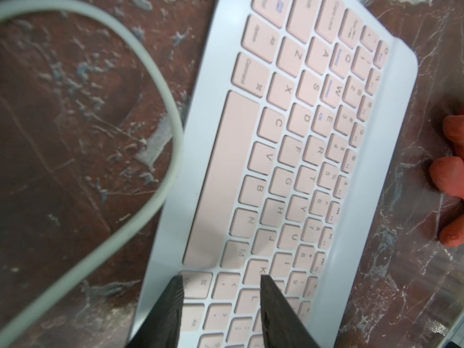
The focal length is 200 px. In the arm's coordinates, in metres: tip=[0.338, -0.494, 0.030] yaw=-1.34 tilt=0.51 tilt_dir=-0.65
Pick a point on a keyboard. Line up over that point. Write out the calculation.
Keyboard: pixel (305, 81)
Spot straight below the gripper: (214, 272)
Offset right in the image ≈ 0.055 m
Offset up in the image ≈ 0.095 m
Image right, in the arm's axes = (cos(yaw), sin(yaw)) = (cos(-1.34), sin(-1.34)) = (0.229, -0.973)
Image up, in the arm's axes = (-sin(yaw), cos(yaw)) = (0.973, 0.229)
Move = offset right × image right + offset up × image up = 0.055 × (0.229, -0.973) + 0.095 × (0.973, 0.229) = (0.105, -0.032) m
Target = tip + move = (0.338, -0.494) + (0.105, -0.032) = (0.443, -0.526) m
Length of the move = √(0.105² + (-0.032)²) = 0.110 m
Lined up before the move (within 0.02 m)? 0.110 ≥ 0.02, so no
